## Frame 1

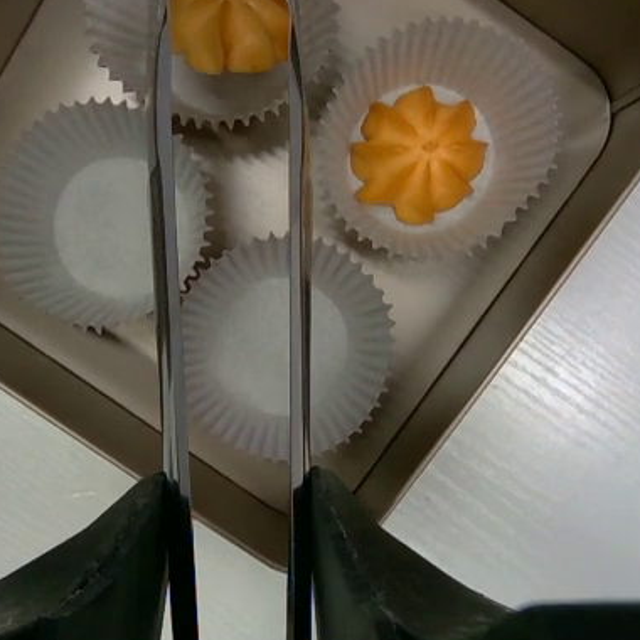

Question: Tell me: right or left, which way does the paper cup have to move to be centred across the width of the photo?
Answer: left

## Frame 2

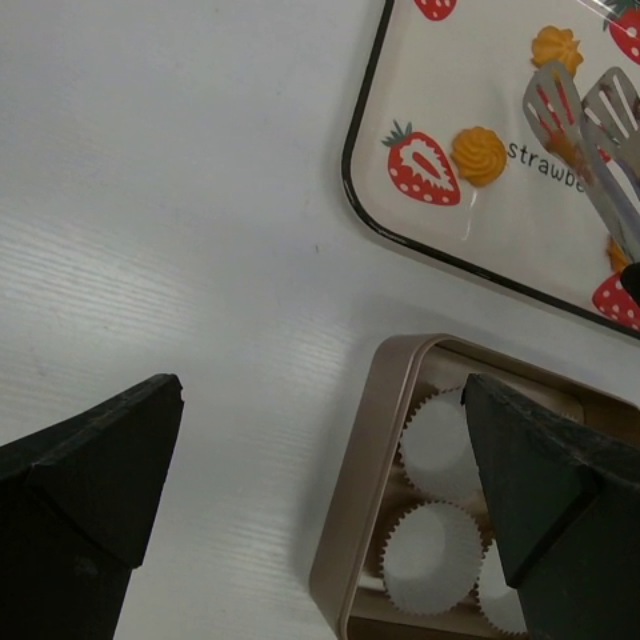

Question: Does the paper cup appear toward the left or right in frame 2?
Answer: right

